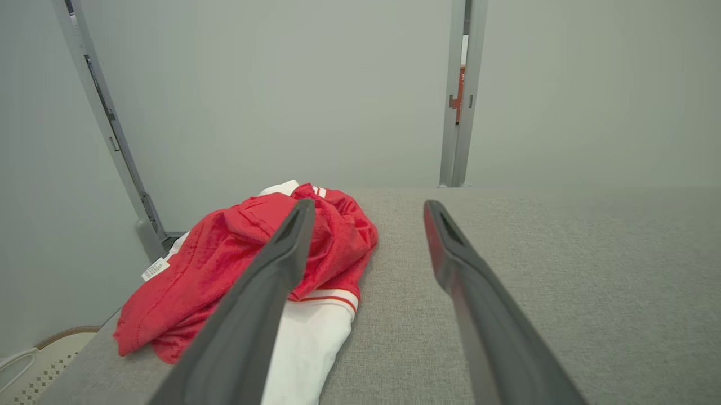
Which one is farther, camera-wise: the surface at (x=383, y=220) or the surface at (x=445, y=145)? The surface at (x=445, y=145) lies farther out.
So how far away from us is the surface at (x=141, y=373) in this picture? I'd estimate 23.2 cm.
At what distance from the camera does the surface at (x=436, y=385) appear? It's about 21.0 cm away.
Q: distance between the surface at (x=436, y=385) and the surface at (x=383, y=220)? Straight line: 23.0 cm.
